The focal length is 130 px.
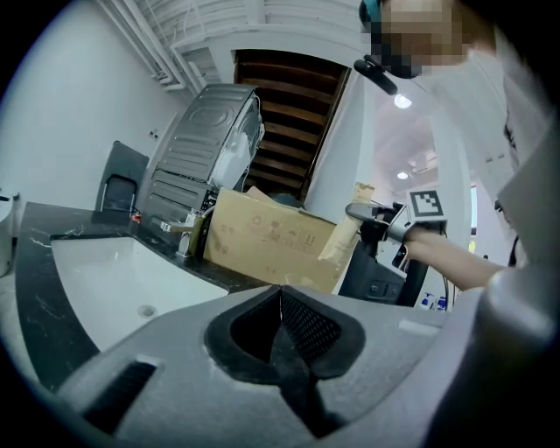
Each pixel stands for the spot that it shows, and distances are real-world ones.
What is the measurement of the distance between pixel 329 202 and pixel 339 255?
2.684 ft

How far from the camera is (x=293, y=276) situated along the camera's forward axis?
0.431 metres

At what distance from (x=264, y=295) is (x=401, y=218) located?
9.20 inches

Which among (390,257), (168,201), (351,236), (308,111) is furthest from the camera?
(308,111)

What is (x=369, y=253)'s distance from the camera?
0.826 ft

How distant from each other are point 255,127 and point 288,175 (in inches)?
52.25

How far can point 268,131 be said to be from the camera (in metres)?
1.646

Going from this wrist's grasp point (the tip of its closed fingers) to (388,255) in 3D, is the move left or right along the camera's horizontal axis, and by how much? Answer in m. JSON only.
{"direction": "right", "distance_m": 0.180}

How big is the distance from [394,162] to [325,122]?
8.387 feet

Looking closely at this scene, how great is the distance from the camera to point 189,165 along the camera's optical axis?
2.353ft

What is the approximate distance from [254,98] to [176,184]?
2.778ft

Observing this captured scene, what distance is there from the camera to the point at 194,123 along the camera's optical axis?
72.6 centimetres

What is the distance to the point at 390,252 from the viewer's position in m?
0.187

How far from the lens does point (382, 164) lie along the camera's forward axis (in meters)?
2.750

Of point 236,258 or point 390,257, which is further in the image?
point 236,258

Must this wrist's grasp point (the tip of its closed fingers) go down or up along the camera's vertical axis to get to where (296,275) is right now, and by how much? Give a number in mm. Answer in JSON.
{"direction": "down", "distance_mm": 136}

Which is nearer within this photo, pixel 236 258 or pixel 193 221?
pixel 193 221

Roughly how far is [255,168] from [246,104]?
1.589m

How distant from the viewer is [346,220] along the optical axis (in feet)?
0.912

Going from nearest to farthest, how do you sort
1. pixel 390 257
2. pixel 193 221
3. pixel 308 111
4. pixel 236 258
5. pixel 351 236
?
pixel 390 257, pixel 351 236, pixel 193 221, pixel 236 258, pixel 308 111

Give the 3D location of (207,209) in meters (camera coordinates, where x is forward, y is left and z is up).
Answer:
(0.748, 0.444, 0.063)

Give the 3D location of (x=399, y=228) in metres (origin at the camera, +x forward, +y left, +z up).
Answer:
(0.172, -0.193, -0.015)

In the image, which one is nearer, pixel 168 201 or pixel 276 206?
pixel 276 206

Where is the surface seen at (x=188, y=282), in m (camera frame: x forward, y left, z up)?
(0.284, 0.239, -0.162)

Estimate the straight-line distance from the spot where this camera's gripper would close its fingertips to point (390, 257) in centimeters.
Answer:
19.8

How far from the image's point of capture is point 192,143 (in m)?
0.722

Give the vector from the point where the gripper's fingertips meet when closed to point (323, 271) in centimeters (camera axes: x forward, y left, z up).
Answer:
(31.3, -13.8, -12.4)
